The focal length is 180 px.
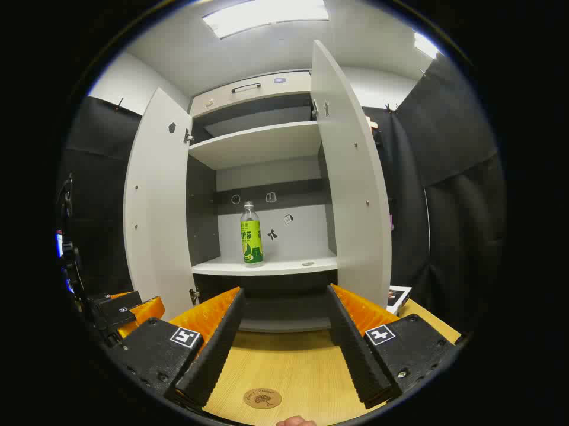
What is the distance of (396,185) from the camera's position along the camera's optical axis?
927 mm

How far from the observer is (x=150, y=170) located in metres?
0.384

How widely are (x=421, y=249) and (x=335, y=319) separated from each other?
1176mm

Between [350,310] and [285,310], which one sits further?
[285,310]

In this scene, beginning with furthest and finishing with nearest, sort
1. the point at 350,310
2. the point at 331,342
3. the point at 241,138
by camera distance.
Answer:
the point at 241,138 → the point at 331,342 → the point at 350,310

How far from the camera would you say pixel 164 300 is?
365 millimetres

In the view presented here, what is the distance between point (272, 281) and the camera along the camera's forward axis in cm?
72.5

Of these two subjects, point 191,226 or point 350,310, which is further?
point 191,226

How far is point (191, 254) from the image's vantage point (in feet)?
1.877

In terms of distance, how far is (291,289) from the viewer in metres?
0.711

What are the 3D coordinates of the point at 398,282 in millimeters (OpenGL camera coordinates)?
(751, -493, -898)

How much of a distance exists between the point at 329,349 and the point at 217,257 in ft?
2.139

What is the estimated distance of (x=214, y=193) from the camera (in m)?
0.799

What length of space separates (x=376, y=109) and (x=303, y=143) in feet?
3.001

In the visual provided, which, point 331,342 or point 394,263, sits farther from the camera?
point 394,263

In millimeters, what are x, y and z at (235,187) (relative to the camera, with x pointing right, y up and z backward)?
(-231, 140, -818)

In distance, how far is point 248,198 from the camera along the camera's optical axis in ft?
2.652

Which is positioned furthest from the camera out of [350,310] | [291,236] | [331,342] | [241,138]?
[291,236]

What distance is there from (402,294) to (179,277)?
767 millimetres

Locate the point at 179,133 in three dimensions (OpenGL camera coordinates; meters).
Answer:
(-0.378, 0.346, -0.504)

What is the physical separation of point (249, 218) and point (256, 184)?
285 mm

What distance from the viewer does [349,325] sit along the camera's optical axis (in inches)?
3.10

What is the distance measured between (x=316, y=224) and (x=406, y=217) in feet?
2.096
